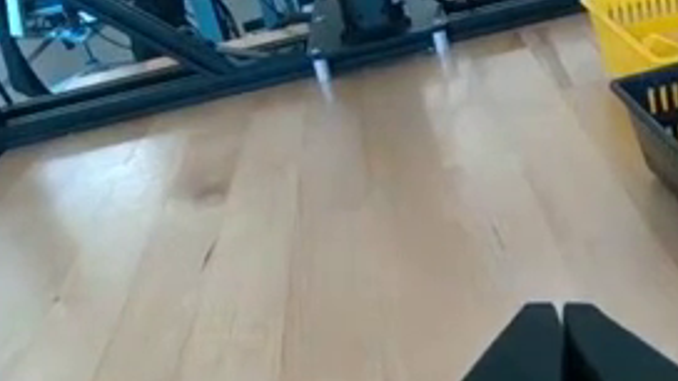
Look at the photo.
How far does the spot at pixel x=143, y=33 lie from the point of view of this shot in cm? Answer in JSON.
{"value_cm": 73}

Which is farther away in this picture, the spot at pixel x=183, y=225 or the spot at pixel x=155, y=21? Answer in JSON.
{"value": "spot at pixel x=155, y=21"}

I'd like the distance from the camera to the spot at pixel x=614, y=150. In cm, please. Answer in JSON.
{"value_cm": 46}

